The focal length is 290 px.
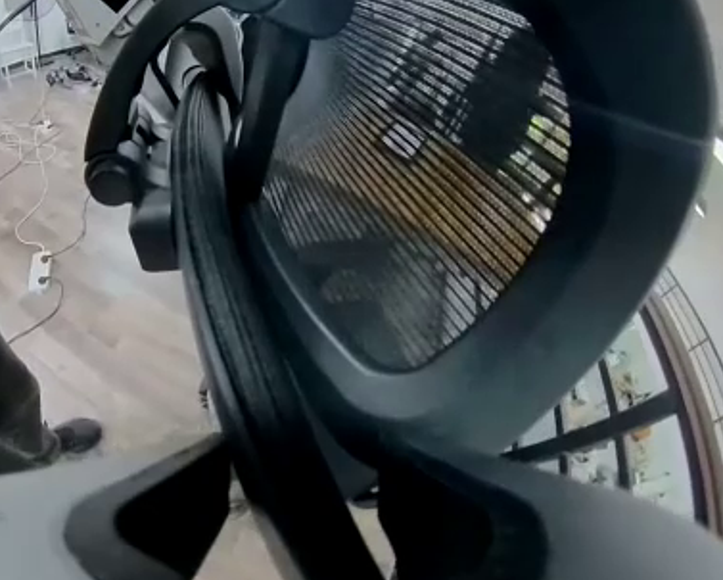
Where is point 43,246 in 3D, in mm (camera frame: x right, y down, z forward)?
(-1514, -227, 885)

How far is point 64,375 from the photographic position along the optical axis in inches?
27.51

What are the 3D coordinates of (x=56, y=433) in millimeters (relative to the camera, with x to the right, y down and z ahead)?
(-967, 474, 561)

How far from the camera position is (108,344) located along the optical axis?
0.85 metres

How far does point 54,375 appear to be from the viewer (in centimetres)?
67.6

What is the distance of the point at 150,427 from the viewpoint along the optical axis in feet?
2.56

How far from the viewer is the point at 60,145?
1.29 meters

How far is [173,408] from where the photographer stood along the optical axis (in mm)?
861

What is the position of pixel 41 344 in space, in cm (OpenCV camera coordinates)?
(-122.0, 21.1, 69.6)

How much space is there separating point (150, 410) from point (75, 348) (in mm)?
403

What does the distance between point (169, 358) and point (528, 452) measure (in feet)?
4.38

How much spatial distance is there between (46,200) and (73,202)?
18.7 cm

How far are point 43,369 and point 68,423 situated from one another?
257 mm

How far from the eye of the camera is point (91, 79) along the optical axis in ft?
6.40

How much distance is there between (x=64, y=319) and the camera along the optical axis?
0.80 m

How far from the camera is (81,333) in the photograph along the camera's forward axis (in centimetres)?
81.2
